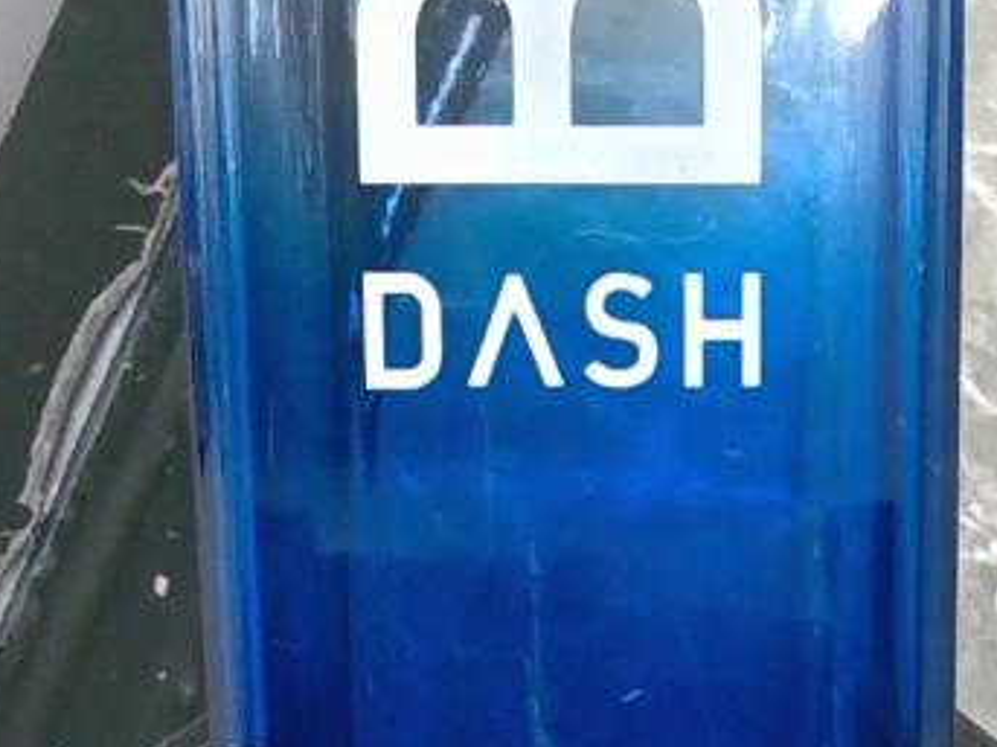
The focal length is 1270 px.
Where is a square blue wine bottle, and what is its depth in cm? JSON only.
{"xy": [571, 68], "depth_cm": 9.0}
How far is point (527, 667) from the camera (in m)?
0.10
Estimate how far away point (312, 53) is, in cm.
9.0
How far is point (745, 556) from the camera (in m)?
0.10
